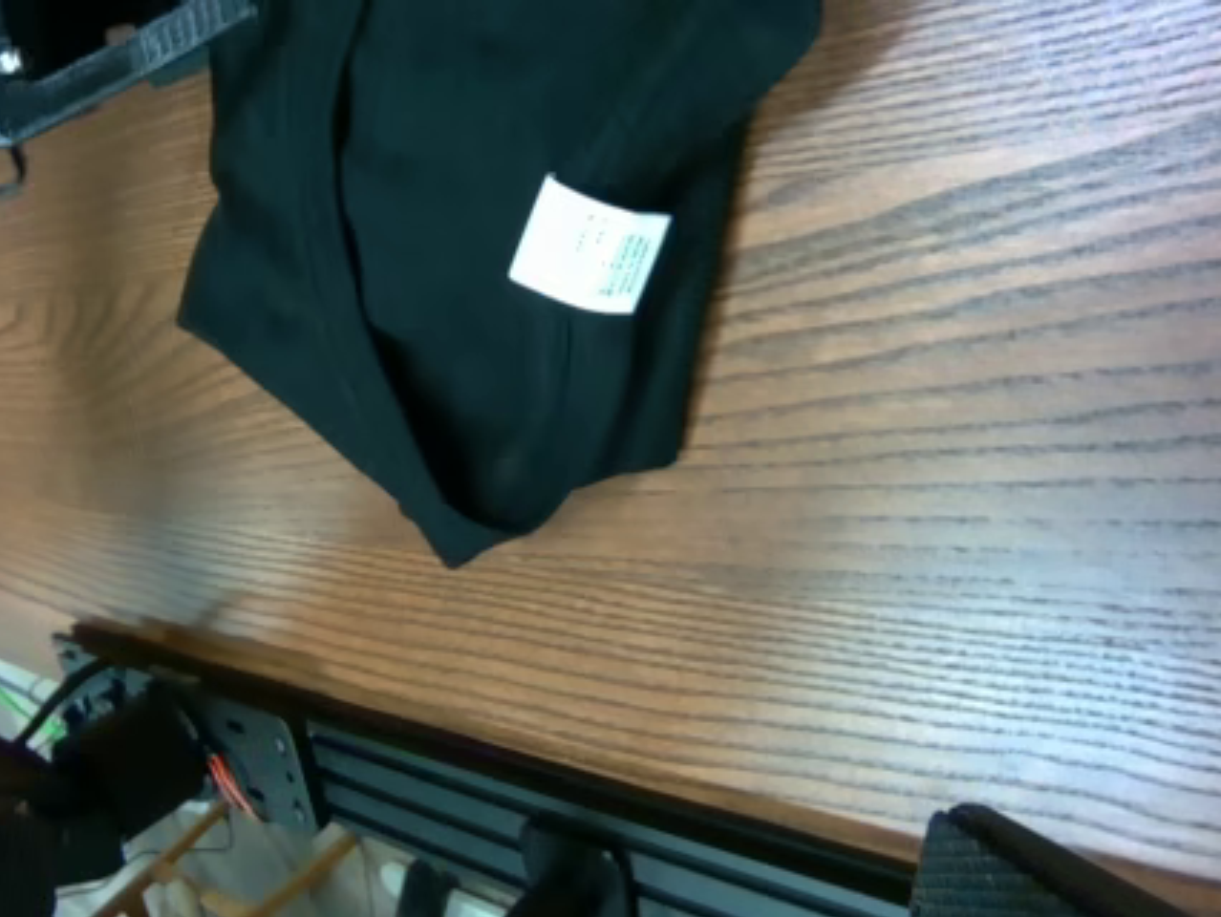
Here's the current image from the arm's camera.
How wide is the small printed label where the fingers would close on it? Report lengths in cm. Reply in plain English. The small printed label has a width of 3.5 cm.
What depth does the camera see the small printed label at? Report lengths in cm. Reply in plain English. Looking through the camera, the small printed label is about 24.3 cm away.
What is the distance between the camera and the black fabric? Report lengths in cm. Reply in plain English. From the viewpoint of this photo, the black fabric is 28.5 cm away.
